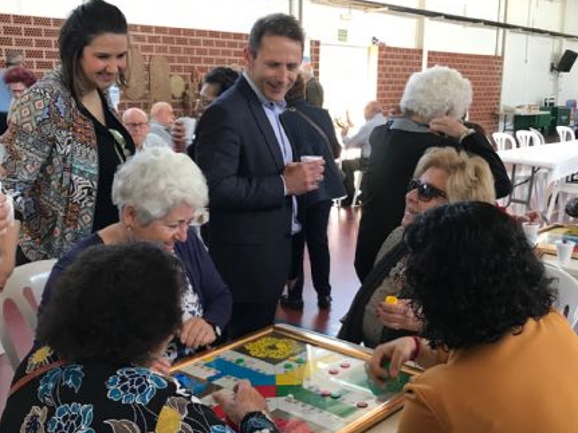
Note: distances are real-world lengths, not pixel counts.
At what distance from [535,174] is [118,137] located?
5.74 meters

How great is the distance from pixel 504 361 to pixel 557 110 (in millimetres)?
13558

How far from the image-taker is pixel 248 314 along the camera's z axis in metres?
2.44

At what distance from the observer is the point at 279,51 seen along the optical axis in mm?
2326

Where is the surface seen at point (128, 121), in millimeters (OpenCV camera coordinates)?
(-915, -539, 3755)

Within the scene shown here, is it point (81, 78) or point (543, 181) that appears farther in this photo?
point (543, 181)

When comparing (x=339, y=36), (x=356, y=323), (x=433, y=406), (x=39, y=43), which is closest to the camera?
(x=433, y=406)

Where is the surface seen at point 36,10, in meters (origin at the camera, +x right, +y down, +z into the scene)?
(-2.28, -1.87, 6.08)

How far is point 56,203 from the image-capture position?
2.20 m

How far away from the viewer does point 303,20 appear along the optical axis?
8451 mm

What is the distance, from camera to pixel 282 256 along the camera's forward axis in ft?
8.10

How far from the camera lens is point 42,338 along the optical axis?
113 cm

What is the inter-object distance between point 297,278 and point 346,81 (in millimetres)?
5663

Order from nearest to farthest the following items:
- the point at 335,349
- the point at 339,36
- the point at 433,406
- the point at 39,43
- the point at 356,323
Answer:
the point at 433,406, the point at 335,349, the point at 356,323, the point at 39,43, the point at 339,36

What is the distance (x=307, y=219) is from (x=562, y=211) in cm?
409

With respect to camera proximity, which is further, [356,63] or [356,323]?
[356,63]

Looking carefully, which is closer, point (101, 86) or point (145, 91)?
point (101, 86)

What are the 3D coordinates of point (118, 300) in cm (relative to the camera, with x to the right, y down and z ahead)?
(-28, 14, 109)

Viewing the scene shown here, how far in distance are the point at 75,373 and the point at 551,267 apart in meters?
1.95

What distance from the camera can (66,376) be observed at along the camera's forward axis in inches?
40.6

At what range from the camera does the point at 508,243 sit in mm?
1224

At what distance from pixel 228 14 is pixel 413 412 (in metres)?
7.10

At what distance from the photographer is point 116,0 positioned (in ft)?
21.6
